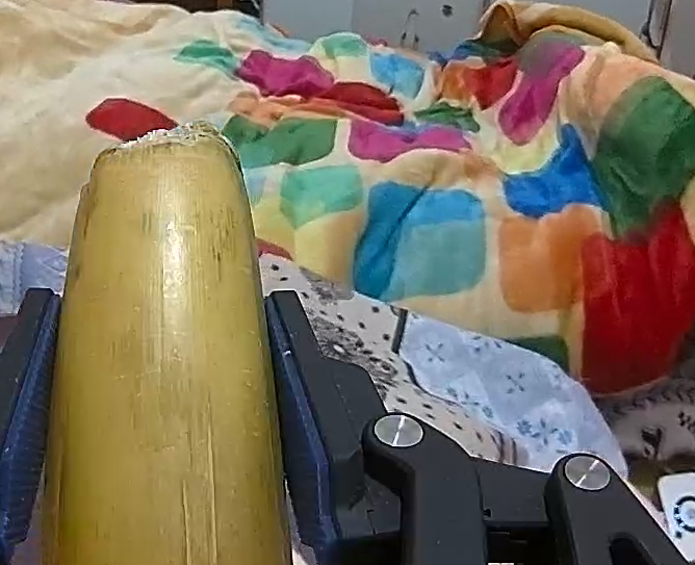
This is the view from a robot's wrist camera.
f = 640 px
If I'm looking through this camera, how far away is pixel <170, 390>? Approx. 8.6 cm
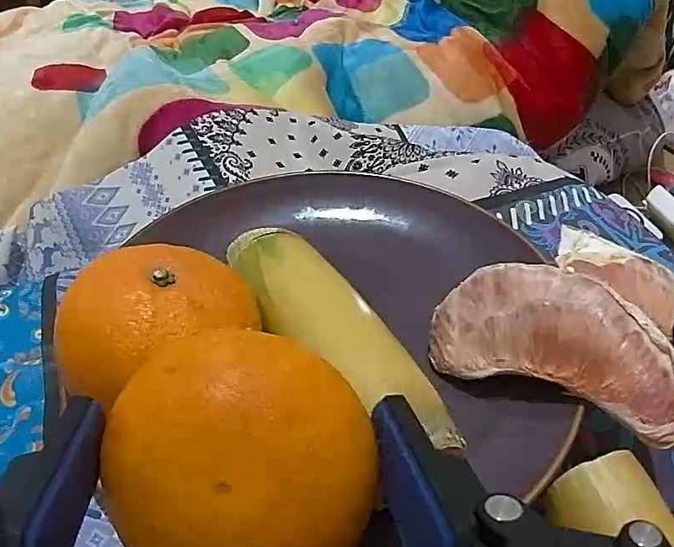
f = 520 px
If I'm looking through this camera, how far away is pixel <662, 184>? Approx. 67.4 cm
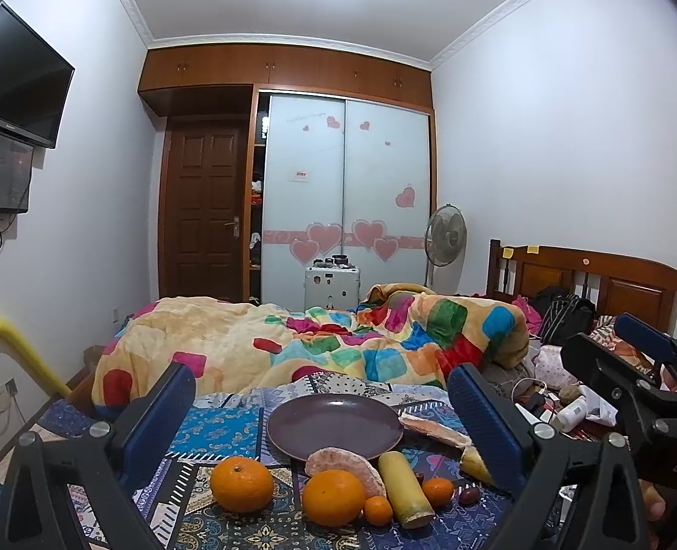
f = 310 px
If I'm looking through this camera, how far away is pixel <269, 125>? Approx. 214.4 cm
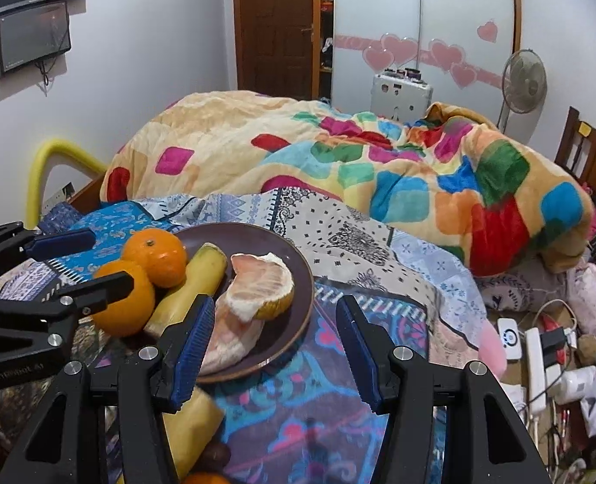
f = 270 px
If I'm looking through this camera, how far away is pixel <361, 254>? Approx. 31.9 cm
